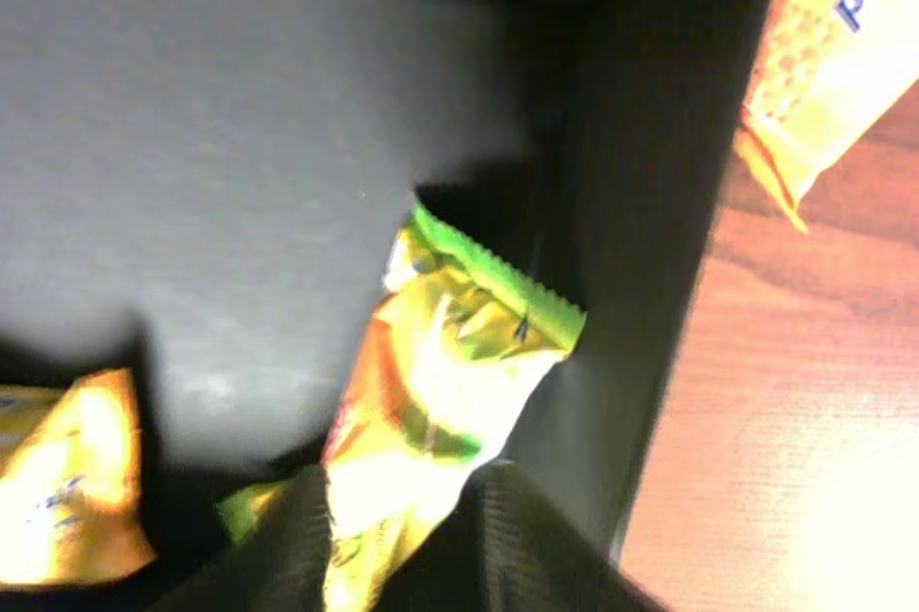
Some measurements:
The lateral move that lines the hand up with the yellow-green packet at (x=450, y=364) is 1 centimeter to the right.
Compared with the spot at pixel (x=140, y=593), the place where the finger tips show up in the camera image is higher.
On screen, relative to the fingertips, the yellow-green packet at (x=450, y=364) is higher.
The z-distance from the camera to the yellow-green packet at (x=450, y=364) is 13 centimeters.
